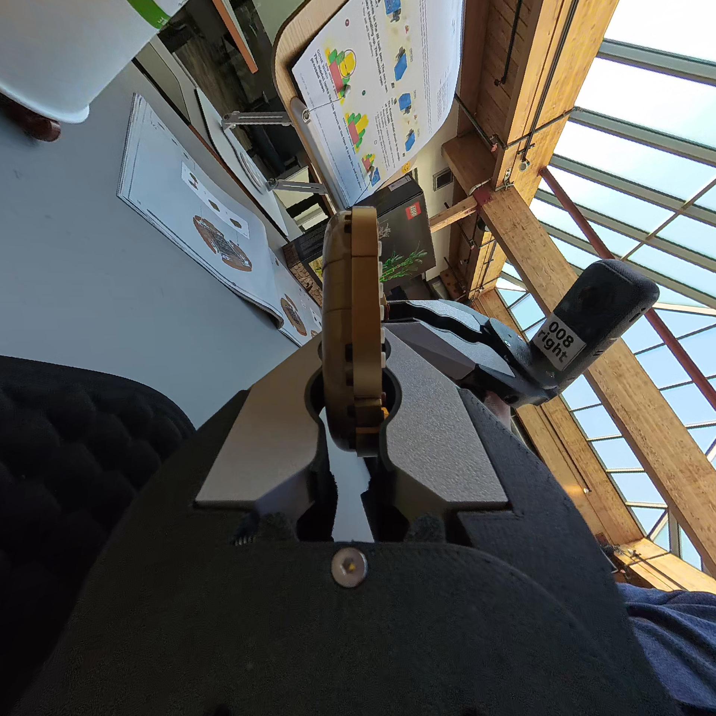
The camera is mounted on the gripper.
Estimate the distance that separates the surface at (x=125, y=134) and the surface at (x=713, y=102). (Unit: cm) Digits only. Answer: 556
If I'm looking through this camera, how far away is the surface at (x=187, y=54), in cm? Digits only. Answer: 301
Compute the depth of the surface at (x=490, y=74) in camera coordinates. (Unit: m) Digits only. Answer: 4.11
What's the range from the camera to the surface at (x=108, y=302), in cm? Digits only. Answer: 16
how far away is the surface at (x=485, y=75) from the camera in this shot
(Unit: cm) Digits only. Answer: 423
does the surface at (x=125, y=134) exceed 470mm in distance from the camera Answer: No
